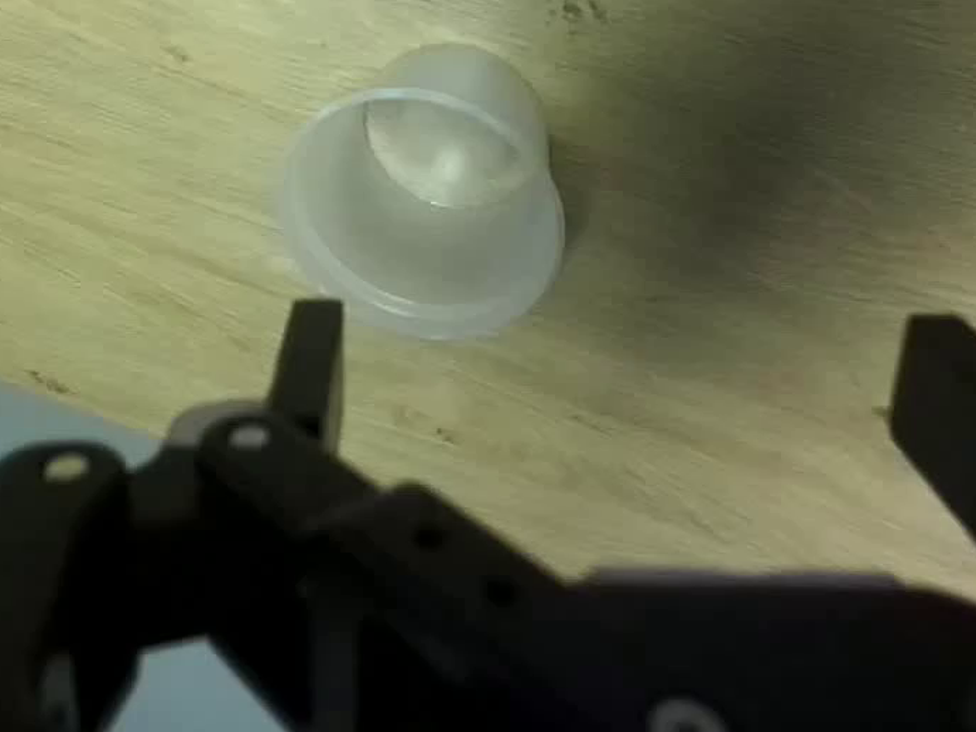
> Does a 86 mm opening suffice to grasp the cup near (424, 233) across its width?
No.
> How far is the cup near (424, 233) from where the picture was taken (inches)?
About 18.3 in.
